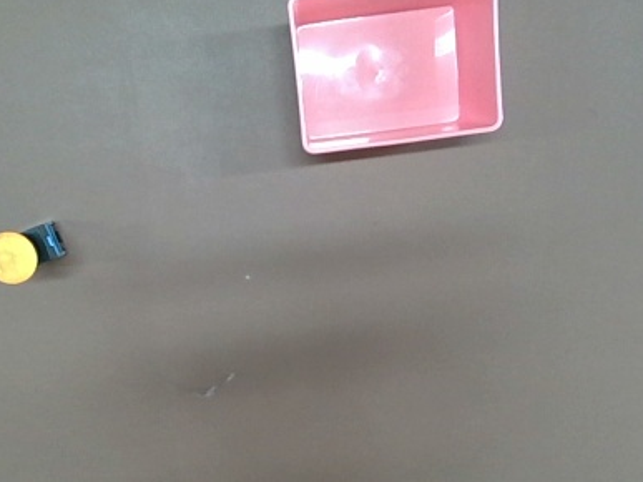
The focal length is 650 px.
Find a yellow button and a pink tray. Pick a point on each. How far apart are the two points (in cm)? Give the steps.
Yellow button: at (10, 258), depth: about 47.1 cm
Pink tray: at (396, 57), depth: about 51.2 cm
Gap in the image plane: about 33.5 cm
Depth gap = 51.2 - 47.1 = 4.1 cm
Total distance = sqrt(gap in the image plane^2 + depth gap^2) = sqrt(33.5^2 + 4.1^2) = 33.7 cm
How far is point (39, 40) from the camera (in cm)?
50.9
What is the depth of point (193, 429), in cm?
58.7
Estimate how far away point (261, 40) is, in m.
0.511
